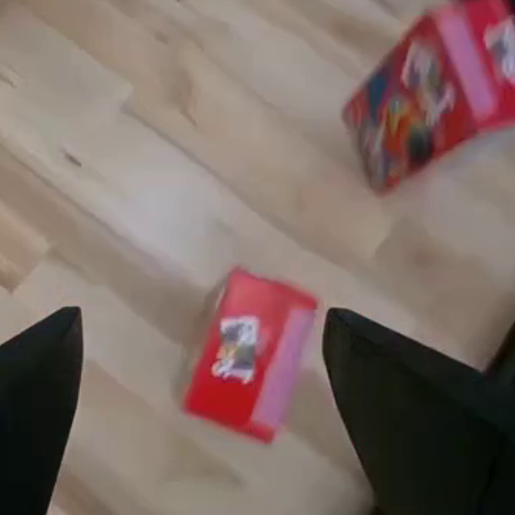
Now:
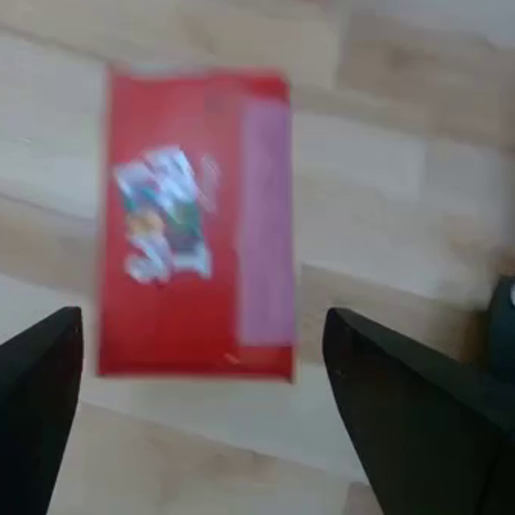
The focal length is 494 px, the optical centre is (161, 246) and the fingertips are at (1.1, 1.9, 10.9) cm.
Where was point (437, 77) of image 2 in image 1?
[441, 280]
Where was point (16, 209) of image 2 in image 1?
[138, 258]
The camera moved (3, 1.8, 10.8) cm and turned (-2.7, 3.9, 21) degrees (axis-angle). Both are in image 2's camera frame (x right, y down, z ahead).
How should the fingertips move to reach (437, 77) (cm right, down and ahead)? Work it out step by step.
In image 1: (441, 280)
Lens distortion: small
Corrected for the turn = (441, 280) rotated by (2.7, -3.9, -21) degrees = (389, 163)
Shift in y = 163 - 77 = 86 px
Pixels from centre = 163 - 246 = -83 px
Depth = (focal length × move down - pixels from centre × move ahead) / shift = (494 × 1.8 - (-83) × 10.8) / 86 = (889.2 - (-896.4)) / 86 = 1785.6 / 86 = 20.8 cm
Right of the camera ≈ 11.8 cm
Down from the camera ≈ -7.2 cm
From the fingertips = (right, down, depth) - fingertips = (11.8, -7.2, 20.8) - (1.1, 1.9, 10.9) = (10.7, -9.1, 9.9) cm
Between the fingers? no
